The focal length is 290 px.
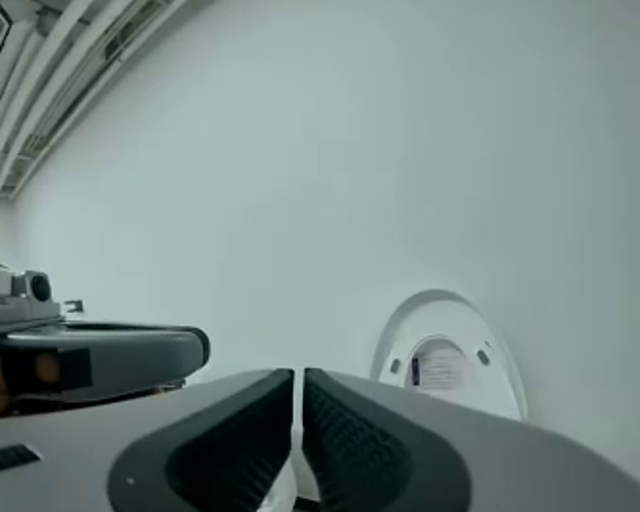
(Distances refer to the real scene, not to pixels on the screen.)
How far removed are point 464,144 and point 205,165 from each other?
1.016 m

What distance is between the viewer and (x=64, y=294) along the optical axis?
198.8cm

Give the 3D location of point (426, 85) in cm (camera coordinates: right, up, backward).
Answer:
(34.1, 52.9, -79.7)

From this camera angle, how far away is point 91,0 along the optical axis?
840mm

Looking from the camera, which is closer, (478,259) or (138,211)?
(478,259)

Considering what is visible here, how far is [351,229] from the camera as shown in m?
0.942

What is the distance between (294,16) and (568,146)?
108.4 centimetres

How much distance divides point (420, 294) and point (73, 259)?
7.974 feet

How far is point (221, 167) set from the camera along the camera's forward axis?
114.2cm

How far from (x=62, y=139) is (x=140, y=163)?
142.4cm

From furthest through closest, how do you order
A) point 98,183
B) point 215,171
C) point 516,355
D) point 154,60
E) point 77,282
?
point 77,282, point 98,183, point 154,60, point 215,171, point 516,355

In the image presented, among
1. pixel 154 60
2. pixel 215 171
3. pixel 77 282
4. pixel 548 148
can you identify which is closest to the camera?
pixel 548 148

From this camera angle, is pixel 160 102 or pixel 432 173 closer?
pixel 432 173

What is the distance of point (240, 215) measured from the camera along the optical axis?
1122 mm

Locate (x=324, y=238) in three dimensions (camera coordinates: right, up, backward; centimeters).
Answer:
(1.7, 5.8, -98.4)

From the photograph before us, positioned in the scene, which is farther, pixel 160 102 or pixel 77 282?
pixel 77 282

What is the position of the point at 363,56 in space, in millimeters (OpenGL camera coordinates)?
(156, 680, -860)

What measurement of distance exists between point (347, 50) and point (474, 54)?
427 millimetres

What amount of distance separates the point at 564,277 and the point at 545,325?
0.485ft

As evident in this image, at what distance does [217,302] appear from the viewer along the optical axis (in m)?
1.213

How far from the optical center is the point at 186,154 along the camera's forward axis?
4.002 ft

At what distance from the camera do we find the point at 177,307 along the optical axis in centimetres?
133.0

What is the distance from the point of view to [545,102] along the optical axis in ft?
2.186
